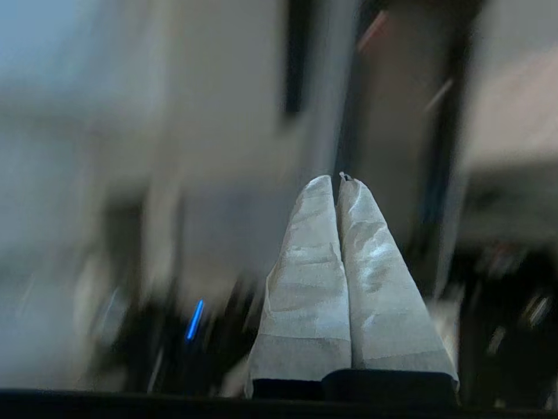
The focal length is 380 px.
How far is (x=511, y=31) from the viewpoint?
1.429 ft

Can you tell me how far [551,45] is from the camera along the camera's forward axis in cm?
40.7

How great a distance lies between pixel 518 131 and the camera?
434 mm

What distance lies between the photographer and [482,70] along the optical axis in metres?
0.46
